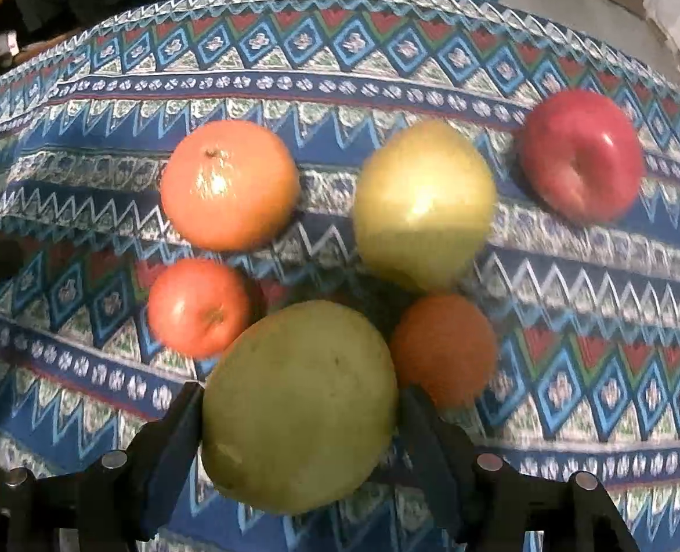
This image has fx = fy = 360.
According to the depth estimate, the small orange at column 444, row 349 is 12.9 cm from the camera.
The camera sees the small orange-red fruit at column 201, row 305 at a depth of 13.5 cm.
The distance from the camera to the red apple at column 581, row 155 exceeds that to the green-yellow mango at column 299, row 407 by 4.6 cm.
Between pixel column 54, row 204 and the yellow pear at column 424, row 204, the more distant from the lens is pixel column 54, row 204.
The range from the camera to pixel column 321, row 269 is 18.1 cm.
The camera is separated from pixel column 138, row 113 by 21.1 cm.
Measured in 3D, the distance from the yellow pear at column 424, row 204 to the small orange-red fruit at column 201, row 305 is 9.6 cm.
